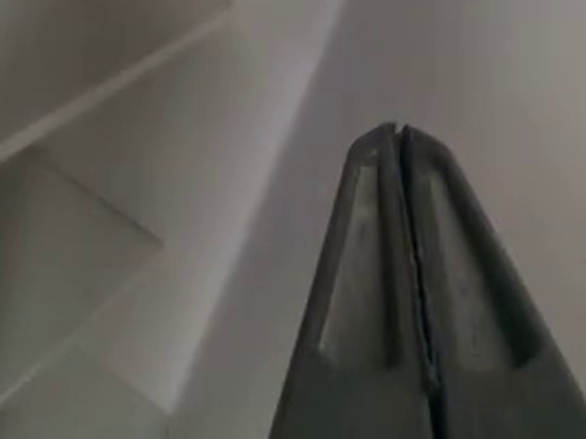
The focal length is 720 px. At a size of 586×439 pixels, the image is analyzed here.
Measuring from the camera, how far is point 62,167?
602 mm

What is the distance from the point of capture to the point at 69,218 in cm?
58.2

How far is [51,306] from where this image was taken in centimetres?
53.6

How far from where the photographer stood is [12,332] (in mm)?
517

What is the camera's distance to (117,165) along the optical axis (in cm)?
57.1

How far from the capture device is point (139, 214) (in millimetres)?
592
